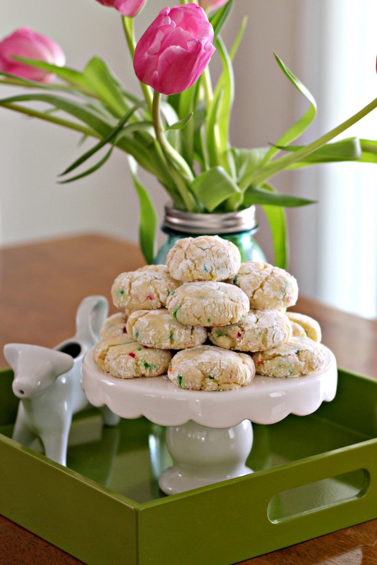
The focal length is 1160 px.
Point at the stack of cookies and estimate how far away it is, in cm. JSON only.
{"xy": [208, 320], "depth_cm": 71.2}
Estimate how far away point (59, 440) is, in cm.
80.7
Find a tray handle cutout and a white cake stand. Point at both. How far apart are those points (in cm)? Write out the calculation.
Tray handle cutout: at (318, 495), depth ≈ 77.4 cm
White cake stand: at (209, 416), depth ≈ 70.5 cm
Difference in the image plane ≈ 9.6 cm
Depth difference = 77.4 - 70.5 = 6.9 cm
Straight-line distance = sqrt(difference in the image plane^2 + depth difference^2) = sqrt(9.6^2 + 6.9^2) = 11.8 cm
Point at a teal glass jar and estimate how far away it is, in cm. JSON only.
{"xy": [212, 227], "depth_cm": 88.9}
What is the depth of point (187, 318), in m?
0.714
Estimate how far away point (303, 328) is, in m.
0.780
